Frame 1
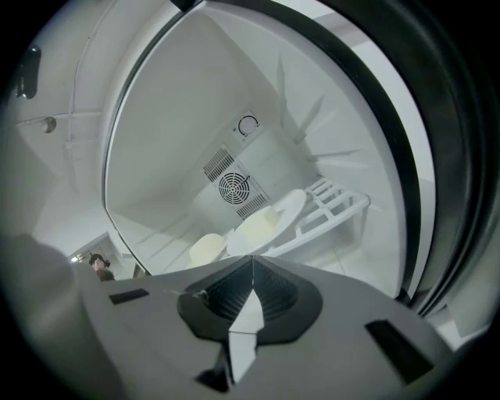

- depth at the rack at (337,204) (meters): 0.11
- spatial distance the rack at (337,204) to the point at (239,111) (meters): 0.26
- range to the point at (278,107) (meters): 0.14
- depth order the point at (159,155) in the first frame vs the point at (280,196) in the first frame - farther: point at (280,196) in the first frame
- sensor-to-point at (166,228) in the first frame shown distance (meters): 0.26
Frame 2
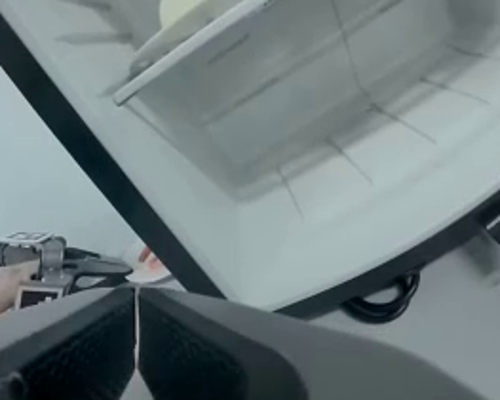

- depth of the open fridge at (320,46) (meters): 0.32
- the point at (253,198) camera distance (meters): 0.31
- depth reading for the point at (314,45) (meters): 0.32
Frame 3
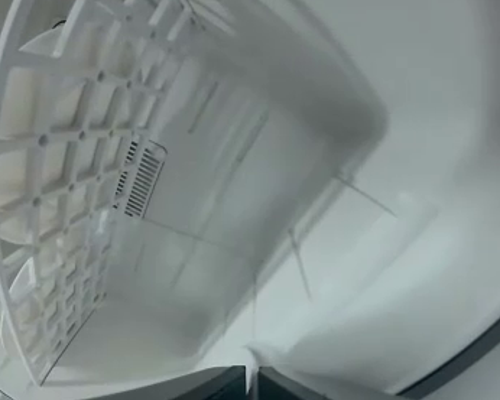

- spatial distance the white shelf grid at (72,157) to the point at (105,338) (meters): 0.24
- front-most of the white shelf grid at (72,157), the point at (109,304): white shelf grid at (72,157)
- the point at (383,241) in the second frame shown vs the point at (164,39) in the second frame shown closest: point at (164,39) in the second frame shown
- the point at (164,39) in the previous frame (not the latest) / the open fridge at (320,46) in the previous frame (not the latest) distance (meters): 0.24
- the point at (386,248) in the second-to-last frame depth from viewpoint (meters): 0.20
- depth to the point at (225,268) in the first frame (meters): 0.08
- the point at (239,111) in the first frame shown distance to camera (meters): 0.22
